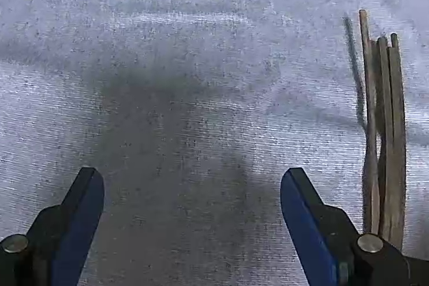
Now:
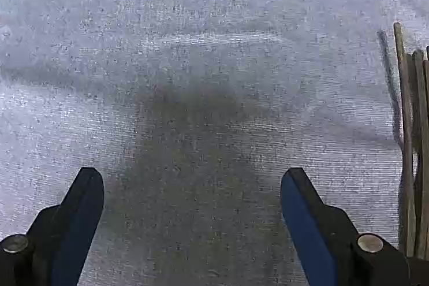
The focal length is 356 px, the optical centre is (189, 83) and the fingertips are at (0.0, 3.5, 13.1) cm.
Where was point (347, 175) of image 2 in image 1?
[312, 155]
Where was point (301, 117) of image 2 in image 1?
[266, 97]
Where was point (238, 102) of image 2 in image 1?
[204, 81]
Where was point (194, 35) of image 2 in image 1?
[161, 14]
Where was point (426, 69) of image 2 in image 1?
[390, 56]
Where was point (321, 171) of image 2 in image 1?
[286, 151]
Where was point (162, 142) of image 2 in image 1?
[127, 119]
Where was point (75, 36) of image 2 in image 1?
[42, 12]
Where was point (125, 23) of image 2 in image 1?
[91, 1]
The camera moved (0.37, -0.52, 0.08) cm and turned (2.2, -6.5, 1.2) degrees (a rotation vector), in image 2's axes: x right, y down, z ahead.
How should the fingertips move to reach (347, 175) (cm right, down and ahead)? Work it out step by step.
In image 1: (312, 155)
Lens distortion: too large to triangulate
Depth ≈ 18.6 cm
Right of the camera ≈ 9.2 cm
Down from the camera ≈ 5.3 cm
Offset = (right, down, depth) − fingertips = (9.2, 5.3, 18.6) − (0.0, 3.5, 13.1) = (9.2, 1.8, 5.5) cm
If I closed now, would that point be between the fingertips? no
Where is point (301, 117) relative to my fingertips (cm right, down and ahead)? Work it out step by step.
In image 1: (266, 97)
Lens distortion: small
Corrected for the turn = (266, 97) rotated by (-2.2, 6.5, -1.2) degrees = (310, 109)
Shift in x = 310 − 301 = 9 px, too small to triangulate
Depth ≈ 20.8 cm
Right of the camera ≈ 6.8 cm
Down from the camera ≈ 2.1 cm
Offset = (right, down, depth) − fingertips = (6.8, 2.1, 20.8) − (0.0, 3.5, 13.1) = (6.8, -1.4, 7.7) cm
If I closed now, would that point be between the fingertips? no
